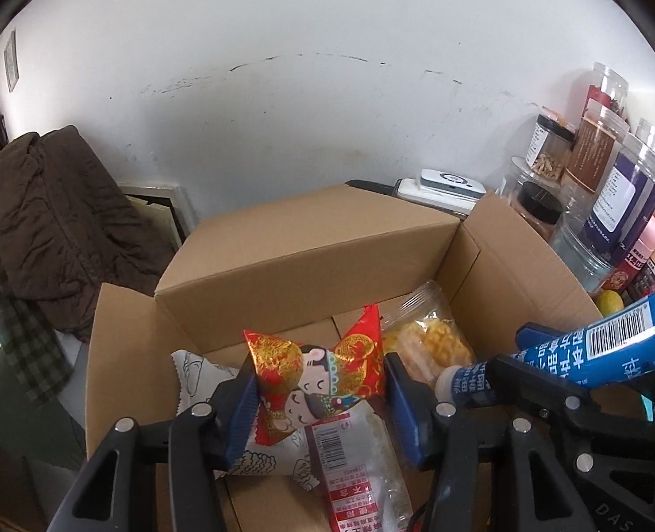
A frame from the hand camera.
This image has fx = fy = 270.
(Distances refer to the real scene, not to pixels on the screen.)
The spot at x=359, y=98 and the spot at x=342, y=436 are 0.406m apart.
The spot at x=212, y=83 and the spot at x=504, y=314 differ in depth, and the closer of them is the spot at x=504, y=314.
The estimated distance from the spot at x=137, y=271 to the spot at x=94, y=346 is 0.562m.
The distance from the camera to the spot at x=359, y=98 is 0.341m.
